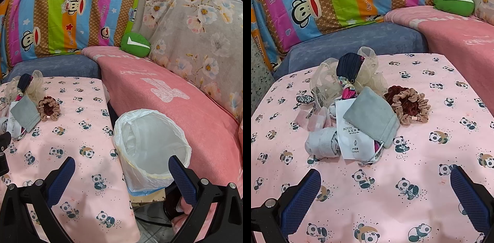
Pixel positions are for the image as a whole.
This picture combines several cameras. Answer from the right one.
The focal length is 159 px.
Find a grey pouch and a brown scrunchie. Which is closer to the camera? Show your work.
Grey pouch: pixel (373, 116), depth ≈ 27.2 cm
Brown scrunchie: pixel (407, 106), depth ≈ 30.8 cm
Depths: 27.2 < 30.8
Closer to the camera: grey pouch
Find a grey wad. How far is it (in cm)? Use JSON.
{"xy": [323, 143], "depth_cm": 24.4}
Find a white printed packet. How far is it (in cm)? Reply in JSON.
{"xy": [355, 143], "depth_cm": 26.2}
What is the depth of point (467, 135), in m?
0.274
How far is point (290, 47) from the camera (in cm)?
79.8
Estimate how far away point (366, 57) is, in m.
0.337
